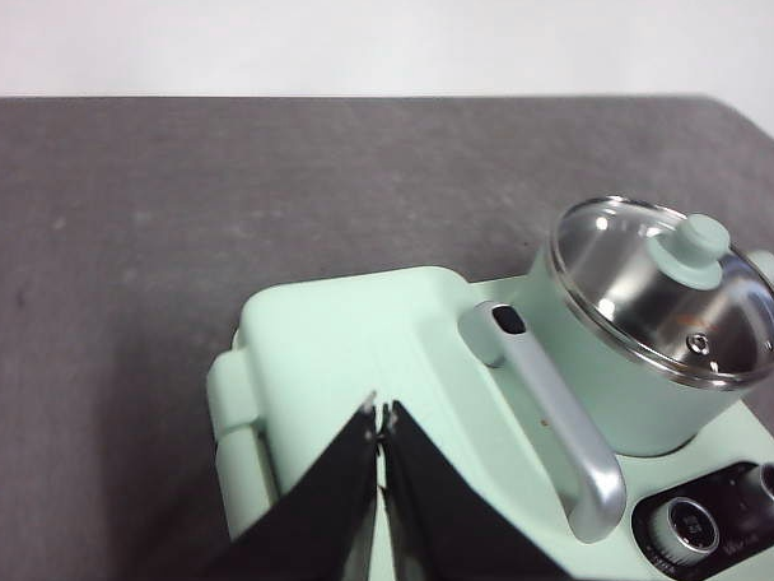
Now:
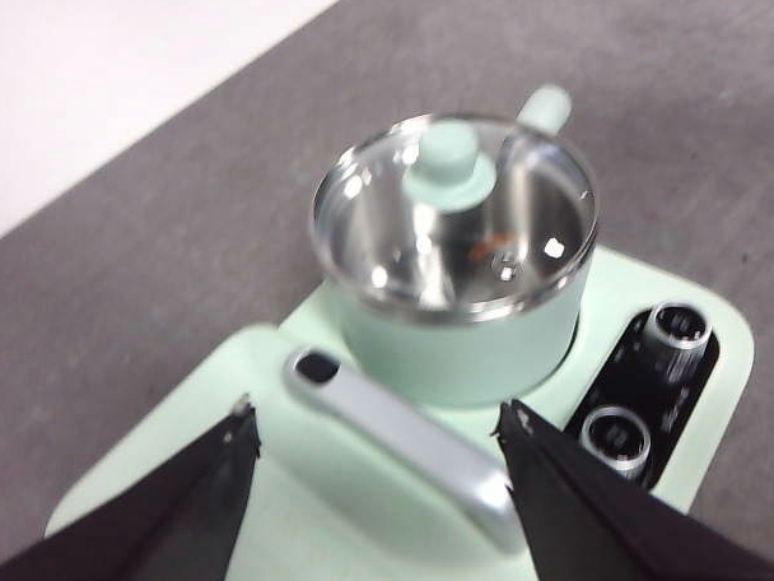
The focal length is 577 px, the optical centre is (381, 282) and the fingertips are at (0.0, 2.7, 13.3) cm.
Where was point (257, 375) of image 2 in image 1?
[438, 301]
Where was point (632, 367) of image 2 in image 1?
[722, 492]
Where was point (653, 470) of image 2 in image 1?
[702, 571]
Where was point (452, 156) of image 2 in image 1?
[707, 242]
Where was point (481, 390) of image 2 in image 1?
[606, 425]
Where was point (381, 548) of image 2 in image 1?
[482, 464]
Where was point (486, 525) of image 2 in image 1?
[579, 506]
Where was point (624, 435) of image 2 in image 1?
[699, 527]
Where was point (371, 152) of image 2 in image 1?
[629, 210]
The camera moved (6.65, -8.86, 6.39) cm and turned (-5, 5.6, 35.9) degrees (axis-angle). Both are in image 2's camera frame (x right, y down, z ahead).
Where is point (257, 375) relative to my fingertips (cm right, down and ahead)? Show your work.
Match in image 1: (438, 301)
Lens distortion: small
With the camera's turn undone = (438, 301) rotated by (5, -5.6, -35.9) degrees = (370, 234)
Disparity in y = 234 - 375 = -141 px
Pixels from centre = 234 - 282 = -48 px
Depth = (focal length * move down - pixels from centre * move ahead) / disparity = (577 * (-8.86) - (-48) * 6.39) / (-141) = (-5112.22 - (-306.72)) / (-141) = -4805.5 / (-141) = 34.1 cm
Right of the camera = (x - centre x) * depth / focal length = (257 - 381) * 34.1 / 577 = -7.3 cm
Down from the camera = (y - centre y) * depth / focal length = (375 - 282) * 34.1 / 577 = 5.5 cm
From the fingertips = (right, down, depth) - fingertips = (-7.3, 5.5, 34.1) - (0.0, 2.7, 13.3) = (-7.3, 2.8, 20.8) cm
Would the fingertips close on that exact spot? no
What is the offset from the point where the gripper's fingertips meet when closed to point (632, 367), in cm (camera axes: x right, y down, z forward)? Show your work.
Match in image 1: (722, 492)
Lens distortion: small
With the camera's turn undone = (722, 492) rotated by (5, -5.6, -35.9) degrees = (688, 225)
Disparity in y = 225 - 367 = -142 px
Pixels from centre = 225 - 282 = -57 px
Depth = (focal length * move down - pixels from centre * move ahead) / disparity = (577 * (-8.86) - (-57) * 6.39) / (-142) = (-5112.22 - (-364.23)) / (-142) = -4747.99 / (-142) = 33.4 cm
Right of the camera = (x - centre x) * depth / focal length = (632 - 381) * 33.4 / 577 = 14.5 cm
Down from the camera = (y - centre y) * depth / focal length = (367 - 282) * 33.4 / 577 = 4.9 cm
From the fingertips = (right, down, depth) - fingertips = (14.5, 4.9, 33.4) - (0.0, 2.7, 13.3) = (14.5, 2.2, 20.1) cm
Would the fingertips close on that exact spot? no
